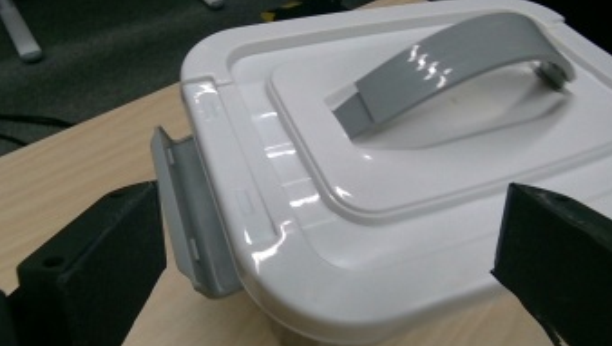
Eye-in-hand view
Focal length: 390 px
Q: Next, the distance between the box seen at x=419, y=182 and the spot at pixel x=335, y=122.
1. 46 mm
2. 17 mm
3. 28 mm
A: 1. 46 mm
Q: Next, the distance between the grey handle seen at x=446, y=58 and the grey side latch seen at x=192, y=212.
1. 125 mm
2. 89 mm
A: 1. 125 mm
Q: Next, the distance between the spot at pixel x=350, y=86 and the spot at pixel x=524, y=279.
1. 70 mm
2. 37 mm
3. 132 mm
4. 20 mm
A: 3. 132 mm
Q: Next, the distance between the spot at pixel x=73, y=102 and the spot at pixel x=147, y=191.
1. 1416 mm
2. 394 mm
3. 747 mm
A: 1. 1416 mm
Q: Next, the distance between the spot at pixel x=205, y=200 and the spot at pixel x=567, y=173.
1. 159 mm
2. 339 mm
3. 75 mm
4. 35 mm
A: 1. 159 mm
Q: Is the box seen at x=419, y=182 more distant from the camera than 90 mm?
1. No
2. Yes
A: 2. Yes
